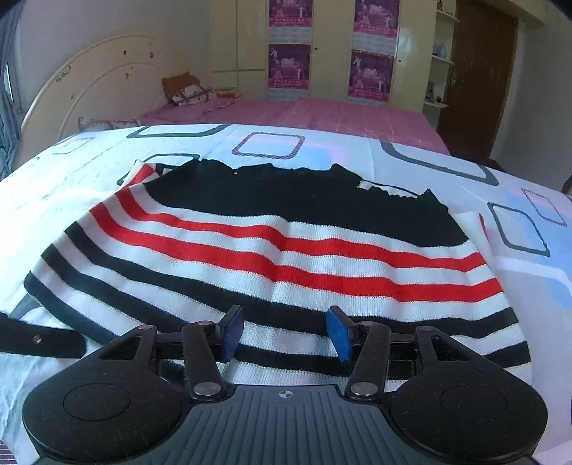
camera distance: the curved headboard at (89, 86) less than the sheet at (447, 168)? no
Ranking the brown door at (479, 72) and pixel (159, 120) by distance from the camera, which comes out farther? brown door at (479, 72)
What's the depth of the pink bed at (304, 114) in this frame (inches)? 54.4
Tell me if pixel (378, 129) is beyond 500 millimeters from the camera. yes
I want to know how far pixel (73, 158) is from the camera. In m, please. 0.436
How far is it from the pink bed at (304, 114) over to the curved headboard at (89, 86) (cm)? 123.8
